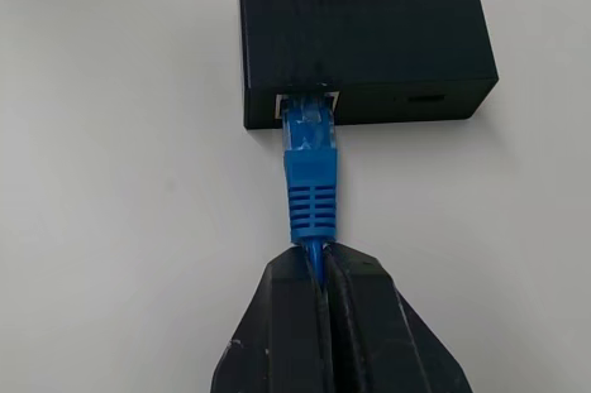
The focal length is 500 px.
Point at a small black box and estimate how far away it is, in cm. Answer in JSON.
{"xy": [366, 14], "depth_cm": 10.6}
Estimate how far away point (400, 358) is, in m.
0.064
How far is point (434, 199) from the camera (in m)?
0.123
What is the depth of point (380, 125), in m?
0.127
